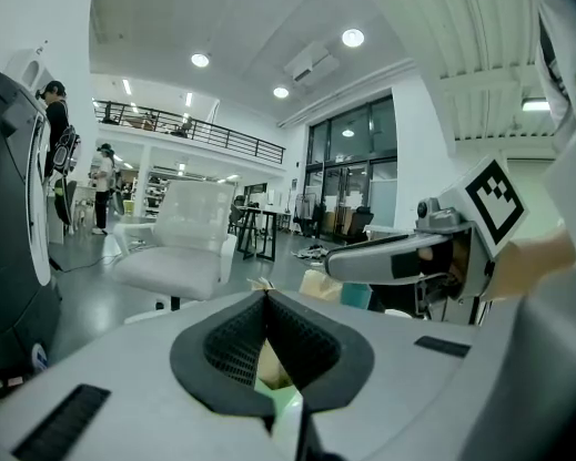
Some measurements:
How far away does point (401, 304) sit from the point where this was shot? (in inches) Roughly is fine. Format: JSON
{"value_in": 6}

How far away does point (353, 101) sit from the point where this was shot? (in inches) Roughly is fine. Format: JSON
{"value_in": 165}

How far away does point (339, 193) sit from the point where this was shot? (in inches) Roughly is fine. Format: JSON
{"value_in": 207}

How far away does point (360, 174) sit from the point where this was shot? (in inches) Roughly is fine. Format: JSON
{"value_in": 188}

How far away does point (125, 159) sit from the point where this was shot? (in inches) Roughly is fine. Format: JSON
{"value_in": 157}

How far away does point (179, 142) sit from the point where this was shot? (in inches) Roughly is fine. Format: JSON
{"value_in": 158}

